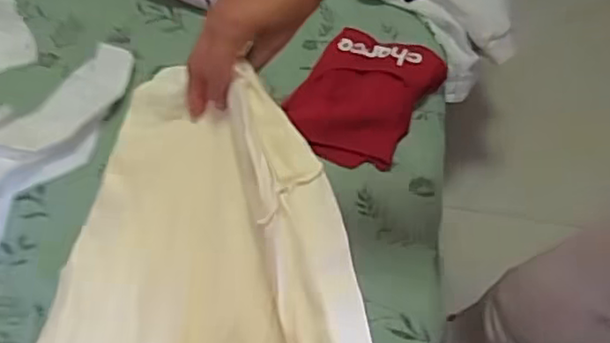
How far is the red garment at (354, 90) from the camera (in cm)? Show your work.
Edge pixels: (417, 44), (339, 167)
Actual size ≈ 21.7 cm
Size in pixels = √((417 - 339)² + (167 - 44)²) = 146 px
Focal length ≈ 640 px
Distance from the camera = focal length · actual size / size in pixels = 640 · 21.7 / 146 = 95.1 cm
